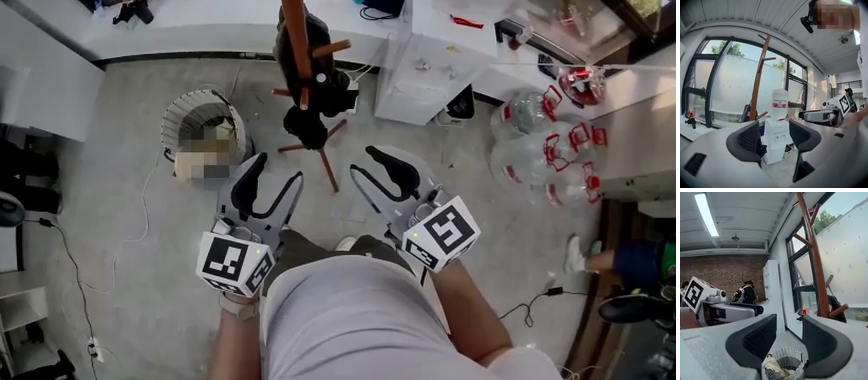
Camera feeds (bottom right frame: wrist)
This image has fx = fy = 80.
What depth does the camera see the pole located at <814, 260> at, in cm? 29.5
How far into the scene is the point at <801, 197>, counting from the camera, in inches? 11.5
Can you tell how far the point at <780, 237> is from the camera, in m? 2.255
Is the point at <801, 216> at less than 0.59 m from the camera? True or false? False.
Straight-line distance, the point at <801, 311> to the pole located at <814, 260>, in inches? 77.9
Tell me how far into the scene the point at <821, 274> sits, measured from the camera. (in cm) 28.4
